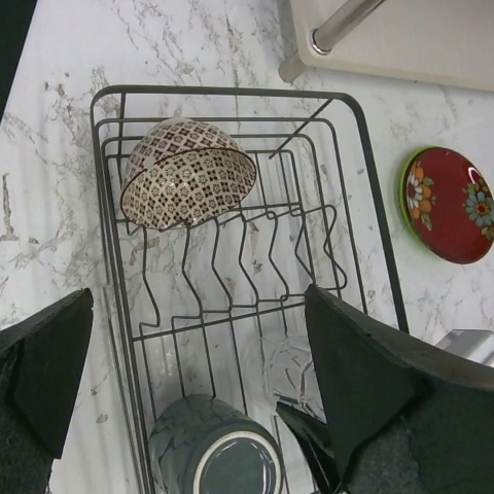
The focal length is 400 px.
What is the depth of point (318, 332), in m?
0.132
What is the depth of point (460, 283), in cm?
54.9
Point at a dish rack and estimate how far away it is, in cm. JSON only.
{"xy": [195, 295], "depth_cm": 41.2}
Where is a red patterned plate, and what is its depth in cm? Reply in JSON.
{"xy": [447, 201], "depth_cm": 54.0}
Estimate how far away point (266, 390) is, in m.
0.408
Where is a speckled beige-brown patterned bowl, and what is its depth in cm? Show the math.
Pixel: (190, 174)
Endpoints: (138, 224), (226, 135)
Apparent size = √((226 − 138)² + (224 − 135)²) = 125 px
Physical size ≈ 10.6 cm
Depth = focal length × physical size / apparent size = 400 × 10.6 / 125 = 33.9 cm
